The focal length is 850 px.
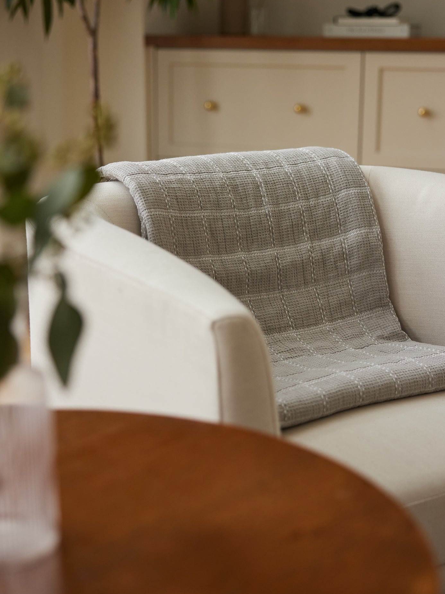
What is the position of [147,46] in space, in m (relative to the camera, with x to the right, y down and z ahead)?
(-0.25, -0.85, 2.85)

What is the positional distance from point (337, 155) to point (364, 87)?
119cm

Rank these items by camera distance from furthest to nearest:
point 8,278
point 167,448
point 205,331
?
point 205,331 > point 167,448 > point 8,278

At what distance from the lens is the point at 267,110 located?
113 inches

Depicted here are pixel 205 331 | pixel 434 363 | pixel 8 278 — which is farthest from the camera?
pixel 434 363

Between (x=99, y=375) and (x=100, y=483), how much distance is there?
0.49 metres

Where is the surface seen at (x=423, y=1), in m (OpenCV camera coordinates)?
(0.74, -1.08, 3.08)

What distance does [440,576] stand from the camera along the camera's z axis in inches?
43.7

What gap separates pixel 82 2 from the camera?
2.56m

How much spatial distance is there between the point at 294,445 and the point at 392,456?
34 centimetres

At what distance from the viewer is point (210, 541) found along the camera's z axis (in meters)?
0.66

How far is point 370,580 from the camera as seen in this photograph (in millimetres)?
611

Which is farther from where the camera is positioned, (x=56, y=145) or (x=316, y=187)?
(x=316, y=187)

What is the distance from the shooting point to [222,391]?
98cm

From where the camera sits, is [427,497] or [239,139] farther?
[239,139]

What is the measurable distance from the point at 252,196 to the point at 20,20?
1694 mm

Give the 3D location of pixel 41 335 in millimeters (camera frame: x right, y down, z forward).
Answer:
(-294, 62, 1379)

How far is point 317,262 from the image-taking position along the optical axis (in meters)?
1.56

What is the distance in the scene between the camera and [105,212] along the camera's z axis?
140 cm

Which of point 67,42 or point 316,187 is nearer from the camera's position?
point 316,187

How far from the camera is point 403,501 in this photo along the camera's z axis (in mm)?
1055

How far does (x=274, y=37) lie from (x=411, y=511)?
6.81 ft

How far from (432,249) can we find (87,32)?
1510mm
